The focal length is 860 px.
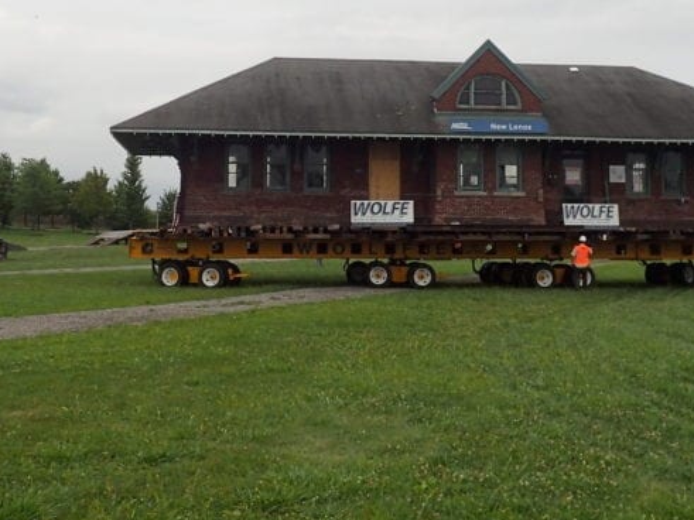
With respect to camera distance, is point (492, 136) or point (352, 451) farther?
point (492, 136)

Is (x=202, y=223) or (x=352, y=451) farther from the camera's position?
(x=202, y=223)

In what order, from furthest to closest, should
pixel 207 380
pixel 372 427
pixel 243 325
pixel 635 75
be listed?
1. pixel 635 75
2. pixel 243 325
3. pixel 207 380
4. pixel 372 427

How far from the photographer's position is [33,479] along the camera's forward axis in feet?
24.1

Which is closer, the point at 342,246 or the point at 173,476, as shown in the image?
the point at 173,476

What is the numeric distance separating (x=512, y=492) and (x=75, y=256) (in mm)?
43643

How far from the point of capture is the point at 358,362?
12677mm

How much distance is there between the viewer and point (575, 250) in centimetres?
2717

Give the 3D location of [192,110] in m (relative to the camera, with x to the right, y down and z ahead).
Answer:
(-5.31, -5.14, 29.16)

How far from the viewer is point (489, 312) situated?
65.3 feet

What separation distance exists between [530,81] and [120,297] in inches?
671

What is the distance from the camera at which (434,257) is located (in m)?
28.4

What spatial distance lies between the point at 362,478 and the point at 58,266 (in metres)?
34.1

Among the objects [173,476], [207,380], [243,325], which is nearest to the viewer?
[173,476]

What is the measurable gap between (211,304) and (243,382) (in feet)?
34.6

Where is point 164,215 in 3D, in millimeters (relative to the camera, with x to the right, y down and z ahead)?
(-13362, -3308, 62720)

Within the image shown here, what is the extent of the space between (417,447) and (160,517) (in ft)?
9.22

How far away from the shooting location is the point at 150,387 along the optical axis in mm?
10839

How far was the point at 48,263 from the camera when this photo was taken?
41373 millimetres

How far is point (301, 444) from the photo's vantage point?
334 inches

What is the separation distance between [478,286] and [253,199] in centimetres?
811

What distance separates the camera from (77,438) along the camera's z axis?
851cm

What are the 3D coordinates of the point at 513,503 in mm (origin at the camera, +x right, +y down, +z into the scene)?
(1302, 1889, 7008)
